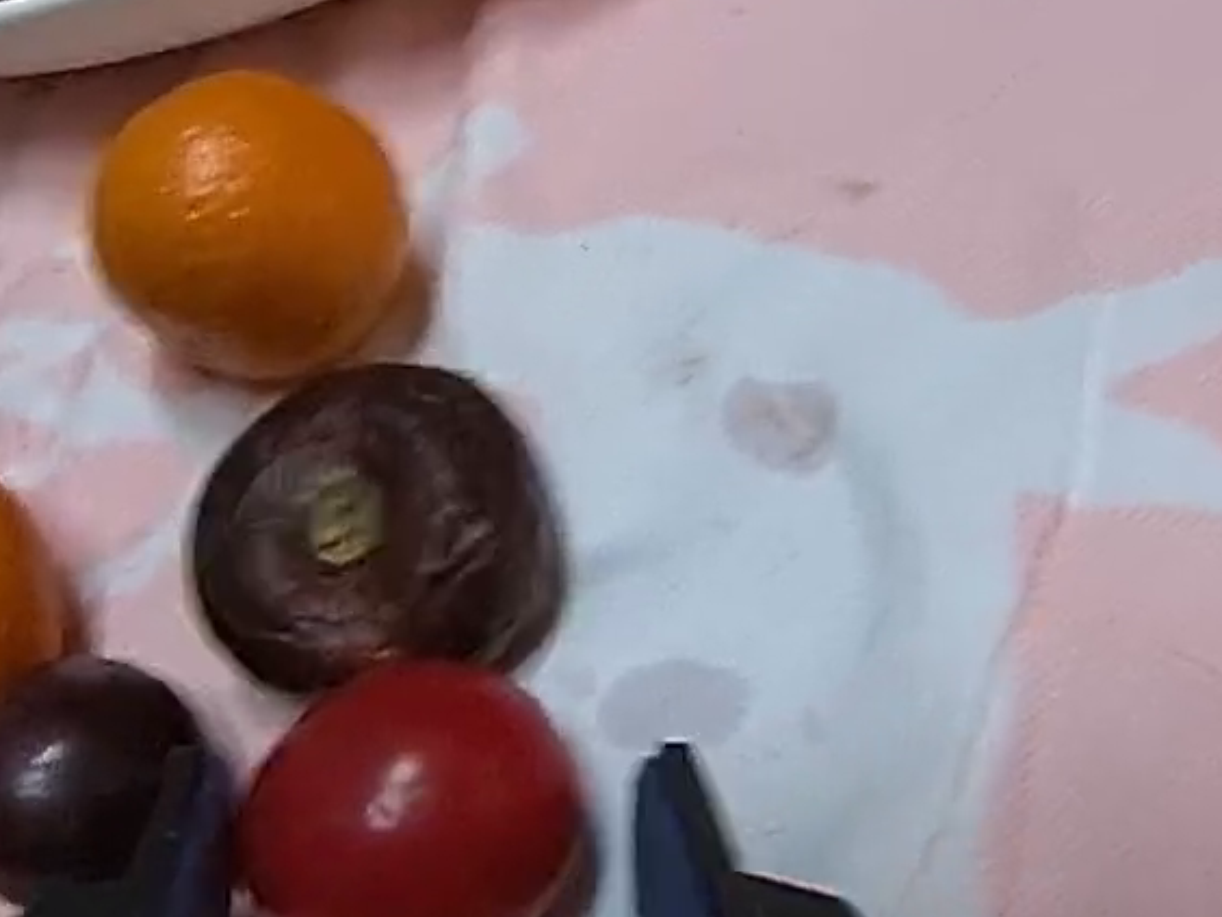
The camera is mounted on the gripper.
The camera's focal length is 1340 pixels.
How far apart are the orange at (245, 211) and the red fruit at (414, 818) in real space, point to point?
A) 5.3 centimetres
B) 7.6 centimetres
B) 7.6 centimetres
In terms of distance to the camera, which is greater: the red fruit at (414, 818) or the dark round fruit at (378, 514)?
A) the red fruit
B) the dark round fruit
B) the dark round fruit
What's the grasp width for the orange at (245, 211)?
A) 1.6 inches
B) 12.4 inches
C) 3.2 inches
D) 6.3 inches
A) 1.6 inches
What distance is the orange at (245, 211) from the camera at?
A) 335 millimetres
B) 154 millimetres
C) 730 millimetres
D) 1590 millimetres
B) 154 millimetres
